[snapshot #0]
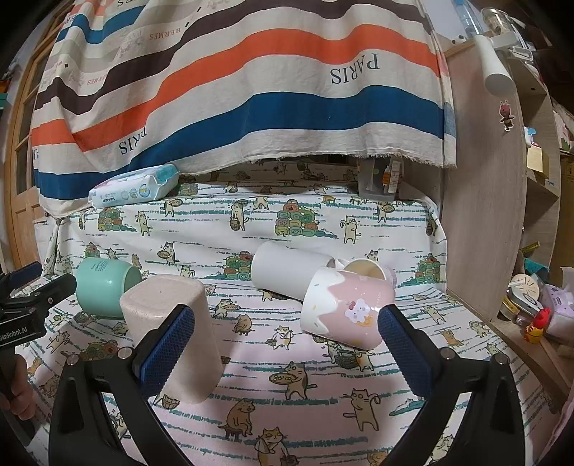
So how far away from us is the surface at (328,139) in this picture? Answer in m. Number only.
0.366
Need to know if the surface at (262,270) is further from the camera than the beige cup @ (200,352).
yep
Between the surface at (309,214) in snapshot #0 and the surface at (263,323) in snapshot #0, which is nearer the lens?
surface at (263,323) in snapshot #0
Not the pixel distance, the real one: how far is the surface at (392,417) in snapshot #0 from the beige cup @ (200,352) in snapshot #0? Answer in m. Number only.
0.178
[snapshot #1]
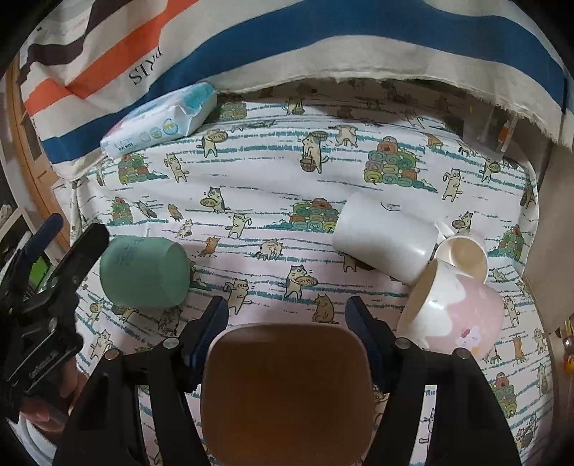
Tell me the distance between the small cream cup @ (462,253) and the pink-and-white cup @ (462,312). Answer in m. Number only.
0.108
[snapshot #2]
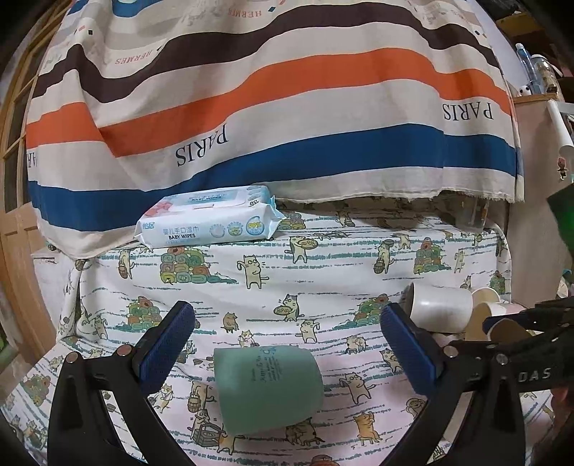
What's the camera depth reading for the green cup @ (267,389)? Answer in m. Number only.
0.143
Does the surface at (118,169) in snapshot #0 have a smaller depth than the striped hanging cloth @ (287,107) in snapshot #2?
nope
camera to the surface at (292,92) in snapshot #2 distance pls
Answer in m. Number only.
0.286
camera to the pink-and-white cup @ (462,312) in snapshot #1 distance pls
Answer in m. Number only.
0.129
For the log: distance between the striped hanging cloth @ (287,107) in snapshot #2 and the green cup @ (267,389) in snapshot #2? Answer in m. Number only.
0.355
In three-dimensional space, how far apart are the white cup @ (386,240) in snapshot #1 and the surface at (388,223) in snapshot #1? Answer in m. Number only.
0.018
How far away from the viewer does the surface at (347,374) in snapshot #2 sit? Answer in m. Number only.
0.236
